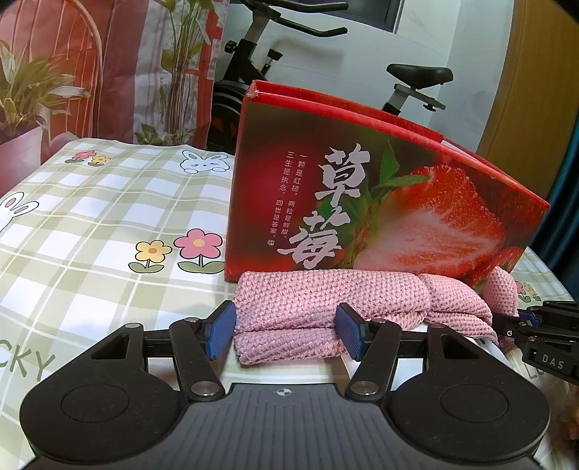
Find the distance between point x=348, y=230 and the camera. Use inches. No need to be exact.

7 in

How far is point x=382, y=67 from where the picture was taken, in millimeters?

977 mm

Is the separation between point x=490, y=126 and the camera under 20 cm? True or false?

false

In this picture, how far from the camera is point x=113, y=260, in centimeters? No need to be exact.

18 cm

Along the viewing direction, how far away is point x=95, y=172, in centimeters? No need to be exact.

28 cm

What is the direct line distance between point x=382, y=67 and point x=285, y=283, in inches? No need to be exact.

49 in

